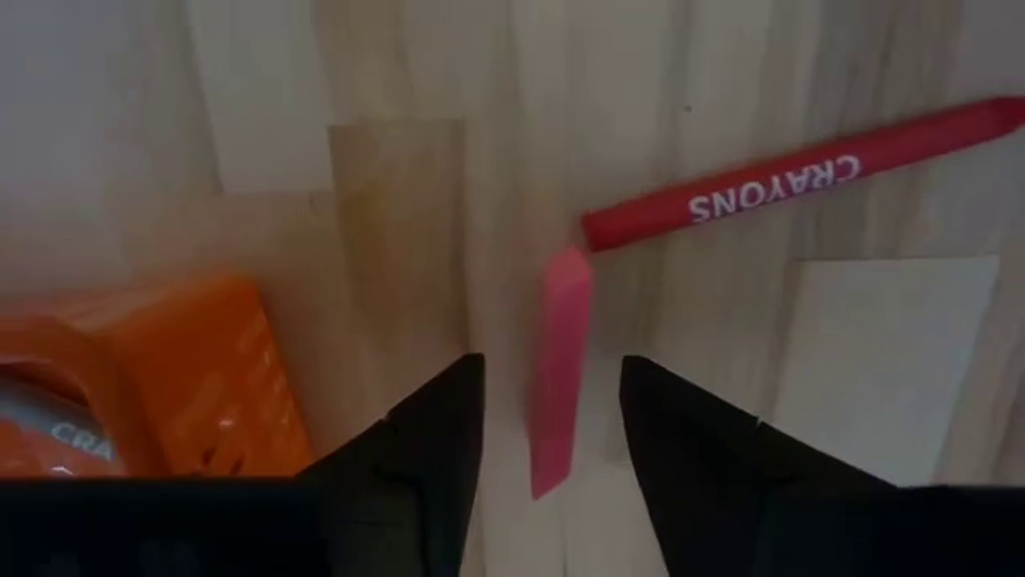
Operator: Looking at the pink eraser at pixel (559, 369), how wide is it (inches)? Tell me briefly.
Robot: 0.4 inches or so.
Operator: Who is nearer to the camera, the orange bin at pixel (152, 377) or the red crayon at pixel (801, 170)? Answer in a sentence.
Robot: The orange bin is the nearer one.
Operator: I want to know how far the pink eraser at pixel (559, 369) is from the camera. Use inches. Answer in a sentence.
Robot: I'd estimate 4.5 inches.
